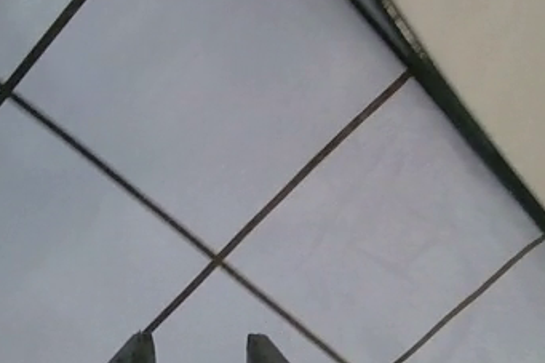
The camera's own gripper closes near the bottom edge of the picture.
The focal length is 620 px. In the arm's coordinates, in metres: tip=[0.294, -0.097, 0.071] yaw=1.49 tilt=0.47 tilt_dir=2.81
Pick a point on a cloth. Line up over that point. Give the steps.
Cloth: pixel (219, 96)
Spot straight below the gripper: (177, 256)
Gap right in the picture ≈ 0.014 m
Gap up in the picture ≈ 0.050 m
Picture right, in the arm's axes = (cos(yaw), sin(yaw)) = (cos(1.49), sin(1.49)) = (0.081, 0.997)
Picture up, in the arm's axes = (-sin(yaw), cos(yaw)) = (-0.997, 0.081)
Move = gap right * picture right + gap up * picture up = 0.014 * (0.081, 0.997) + 0.050 * (-0.997, 0.081) = (-0.049, 0.018) m
Goal = tip + move = (0.294, -0.097) + (-0.049, 0.018) = (0.245, -0.079) m
Distance to move = sqrt((-0.049)^2 + 0.018^2) = 0.052 m
Lined up to begin with (within 0.02 m)? 0.052 >= 0.02, so no
